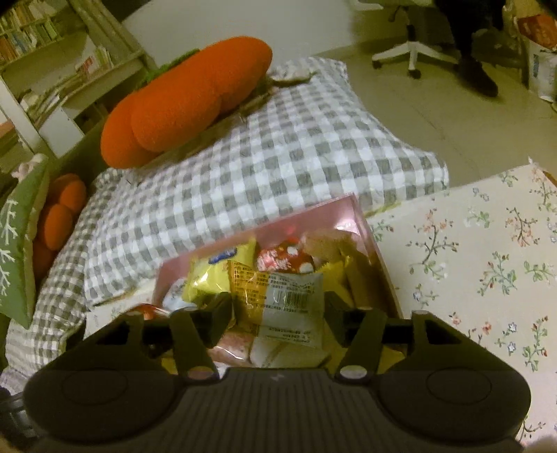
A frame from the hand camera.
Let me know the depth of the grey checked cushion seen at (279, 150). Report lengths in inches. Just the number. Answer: 12.0
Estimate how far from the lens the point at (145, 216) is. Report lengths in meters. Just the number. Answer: 0.345
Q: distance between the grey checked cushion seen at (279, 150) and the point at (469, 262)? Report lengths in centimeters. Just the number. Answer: 25.0
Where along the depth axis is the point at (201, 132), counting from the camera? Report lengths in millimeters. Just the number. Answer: 379
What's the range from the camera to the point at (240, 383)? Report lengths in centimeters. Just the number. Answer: 5.2
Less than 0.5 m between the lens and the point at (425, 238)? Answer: yes
